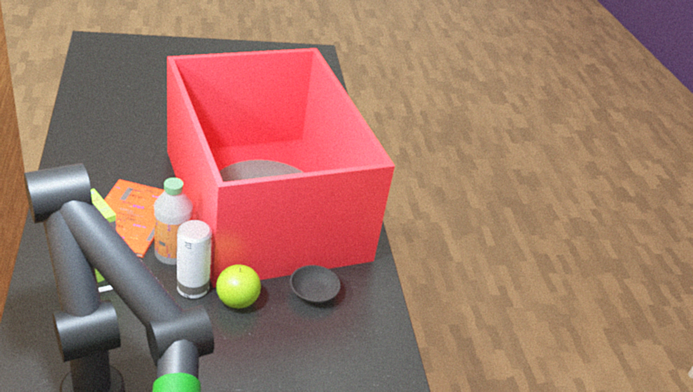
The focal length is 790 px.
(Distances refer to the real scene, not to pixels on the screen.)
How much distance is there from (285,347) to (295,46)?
1.003 meters

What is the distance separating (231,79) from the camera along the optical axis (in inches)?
61.20

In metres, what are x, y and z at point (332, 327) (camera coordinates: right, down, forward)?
(-0.024, 0.218, 1.309)

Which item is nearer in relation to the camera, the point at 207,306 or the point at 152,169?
the point at 207,306

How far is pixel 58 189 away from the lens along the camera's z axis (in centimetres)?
100.1

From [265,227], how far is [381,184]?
20.8cm

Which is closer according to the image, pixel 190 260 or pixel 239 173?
pixel 190 260

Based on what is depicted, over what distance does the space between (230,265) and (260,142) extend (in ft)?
1.401

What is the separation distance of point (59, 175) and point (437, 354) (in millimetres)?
1737

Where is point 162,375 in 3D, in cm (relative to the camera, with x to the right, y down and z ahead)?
(-23.0, 22.4, 98.0)

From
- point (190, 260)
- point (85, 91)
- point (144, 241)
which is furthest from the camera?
point (85, 91)

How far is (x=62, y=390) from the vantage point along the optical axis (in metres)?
1.100

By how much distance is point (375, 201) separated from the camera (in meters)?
1.350

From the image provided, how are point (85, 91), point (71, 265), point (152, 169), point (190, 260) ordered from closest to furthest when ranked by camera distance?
point (71, 265)
point (190, 260)
point (152, 169)
point (85, 91)

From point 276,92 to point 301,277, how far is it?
0.432 m

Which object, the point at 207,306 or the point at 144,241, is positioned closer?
the point at 207,306

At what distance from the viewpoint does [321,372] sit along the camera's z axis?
48.51 inches

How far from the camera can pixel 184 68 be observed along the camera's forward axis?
1.500 meters

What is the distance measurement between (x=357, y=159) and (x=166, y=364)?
583 millimetres

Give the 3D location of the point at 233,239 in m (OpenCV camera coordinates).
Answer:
(-0.185, 0.072, 1.286)

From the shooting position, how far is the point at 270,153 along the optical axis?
1.659 meters

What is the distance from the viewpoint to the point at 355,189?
1313 millimetres

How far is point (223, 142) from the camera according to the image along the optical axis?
164.5 centimetres
